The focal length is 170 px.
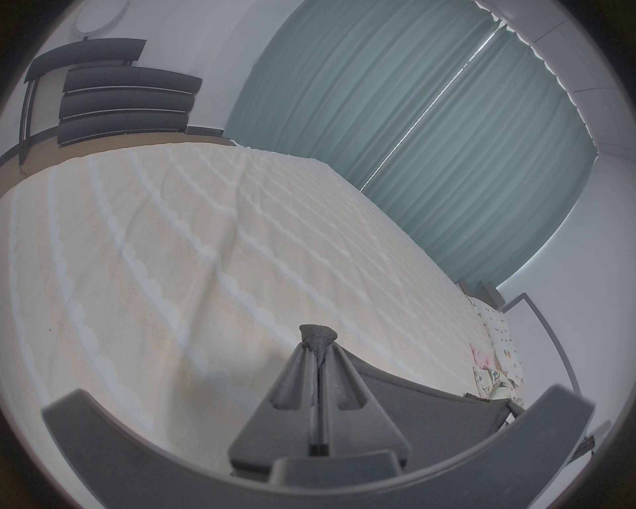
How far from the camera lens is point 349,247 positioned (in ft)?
1.343

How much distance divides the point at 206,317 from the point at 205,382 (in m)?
0.060

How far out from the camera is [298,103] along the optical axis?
1263 mm

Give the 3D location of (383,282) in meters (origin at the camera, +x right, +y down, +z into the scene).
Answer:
(0.159, 0.067, 0.394)

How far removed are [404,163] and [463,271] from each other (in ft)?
3.900

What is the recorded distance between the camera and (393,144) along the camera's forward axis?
116.2 centimetres

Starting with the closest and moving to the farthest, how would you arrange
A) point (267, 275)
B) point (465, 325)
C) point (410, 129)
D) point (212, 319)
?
point (212, 319)
point (267, 275)
point (465, 325)
point (410, 129)

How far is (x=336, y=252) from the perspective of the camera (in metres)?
0.360

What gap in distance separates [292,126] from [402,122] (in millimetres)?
964

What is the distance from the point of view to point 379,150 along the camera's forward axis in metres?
1.224

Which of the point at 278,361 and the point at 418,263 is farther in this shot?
the point at 418,263

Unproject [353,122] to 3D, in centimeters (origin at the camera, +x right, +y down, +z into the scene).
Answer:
(29.9, -109.1, 119.7)

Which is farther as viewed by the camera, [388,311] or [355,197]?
[355,197]

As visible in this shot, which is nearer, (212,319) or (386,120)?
(212,319)

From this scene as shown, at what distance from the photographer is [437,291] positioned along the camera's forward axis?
661 millimetres

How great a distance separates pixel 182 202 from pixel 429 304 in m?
0.677

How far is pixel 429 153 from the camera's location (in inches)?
42.57

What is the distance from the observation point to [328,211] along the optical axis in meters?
0.490

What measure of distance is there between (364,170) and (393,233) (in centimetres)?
77.8

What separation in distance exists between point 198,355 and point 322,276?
0.205 m

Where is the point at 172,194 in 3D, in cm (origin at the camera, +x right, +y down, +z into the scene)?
(-22.2, -9.2, 20.9)

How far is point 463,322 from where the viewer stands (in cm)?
62.2

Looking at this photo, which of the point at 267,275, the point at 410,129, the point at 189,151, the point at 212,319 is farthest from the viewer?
the point at 410,129
